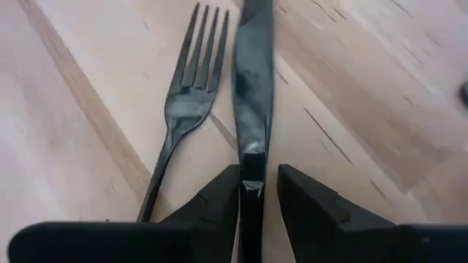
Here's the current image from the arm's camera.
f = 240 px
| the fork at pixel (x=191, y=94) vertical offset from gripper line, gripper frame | 33 mm up. |
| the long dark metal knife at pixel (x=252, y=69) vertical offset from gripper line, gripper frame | 44 mm up. |
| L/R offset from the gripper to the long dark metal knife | 3 mm to the left. |
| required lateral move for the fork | Left. |
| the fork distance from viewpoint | 115 mm. |
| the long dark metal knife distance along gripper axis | 21 mm. |
